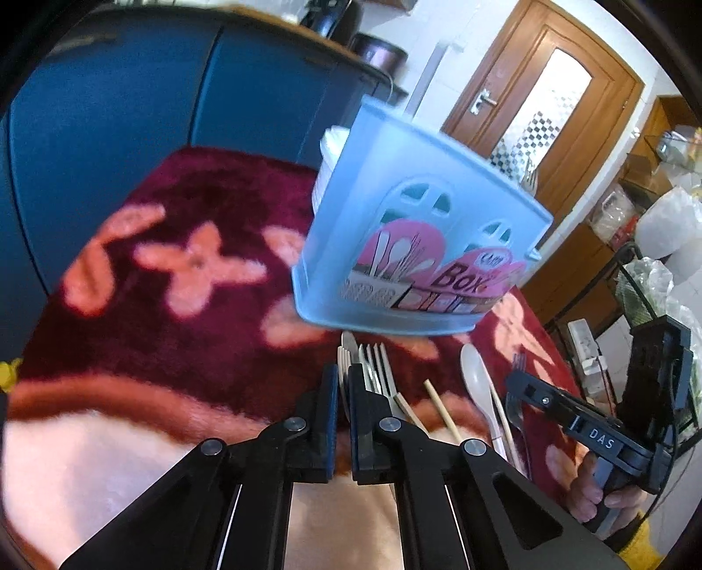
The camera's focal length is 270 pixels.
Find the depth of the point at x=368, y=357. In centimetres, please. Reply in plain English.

Along the camera's viewing axis, the point at x=368, y=357 is 17.0 centimetres out.

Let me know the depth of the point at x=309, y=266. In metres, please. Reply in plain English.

The camera sees the point at x=309, y=266 at a depth of 0.181 metres.

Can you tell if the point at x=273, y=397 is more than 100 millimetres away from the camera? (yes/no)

Yes.

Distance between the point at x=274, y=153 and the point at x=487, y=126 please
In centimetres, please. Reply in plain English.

The real-world distance between the point at x=274, y=153 and the point at x=487, y=126 is approximately 115.2 centimetres.

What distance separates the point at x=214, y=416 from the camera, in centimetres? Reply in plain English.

The camera is separated from the point at x=214, y=416 by 11.0 centimetres.

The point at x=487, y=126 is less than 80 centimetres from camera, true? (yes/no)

No.

